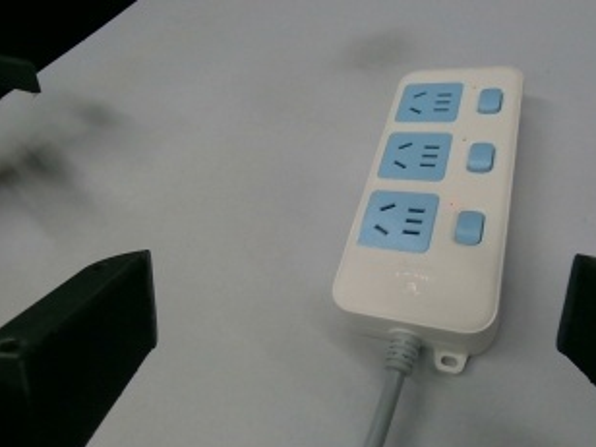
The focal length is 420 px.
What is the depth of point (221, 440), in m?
0.20
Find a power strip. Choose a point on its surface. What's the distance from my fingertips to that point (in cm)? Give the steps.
Where the fingertips would meet: at (346, 256), depth: about 11.2 cm
Power strip: at (417, 285), depth: about 18.1 cm
Forward = object depth - fingertip depth = 18.1 - 11.2 = 6.9 cm
Right of the fingertips: about 3.6 cm
Down from the fingertips: about 1.6 cm
Distance = sqrt(forward^2 + right^2 + down^2) = sqrt(6.9^2 + 3.6^2 + 1.6^2) = 7.9 cm
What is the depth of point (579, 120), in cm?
23.9
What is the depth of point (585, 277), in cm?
8.4
